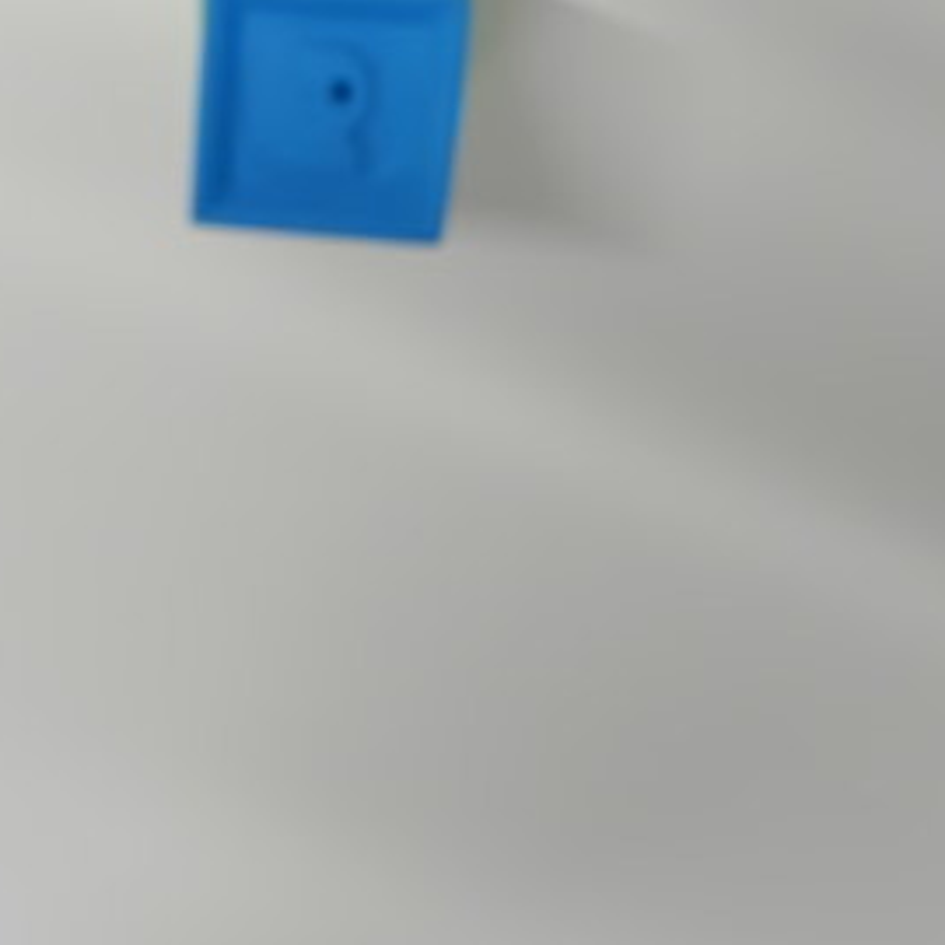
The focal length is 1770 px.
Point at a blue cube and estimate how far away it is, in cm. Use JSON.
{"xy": [330, 50], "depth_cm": 35.8}
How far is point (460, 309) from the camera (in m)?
0.480
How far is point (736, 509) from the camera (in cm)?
49.6
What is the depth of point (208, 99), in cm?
35.6
